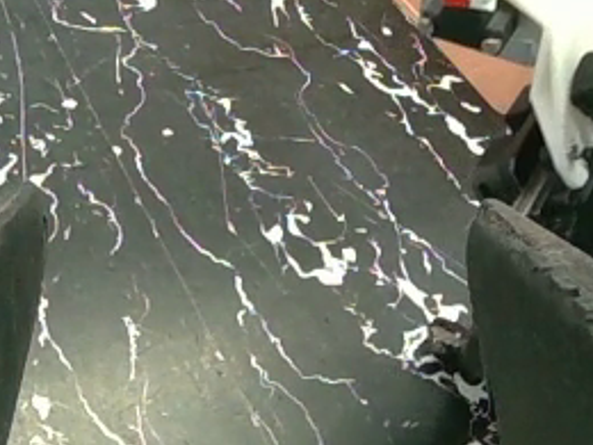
Comparing the spot at 402,78 with the spot at 1,167, the nearer to the camera is the spot at 1,167.
In this photo, of the spot at 226,286 and the spot at 62,7, the more distant one is the spot at 62,7.
From the lens, the spot at 204,5 is about forty-nine centimetres away.
The depth at the spot at 90,318 is thirty-five centimetres.
The spot at 90,350 is at a depth of thirty-five centimetres.
The straight-line distance between the spot at 204,5 and the spot at 402,78 is twelve centimetres.
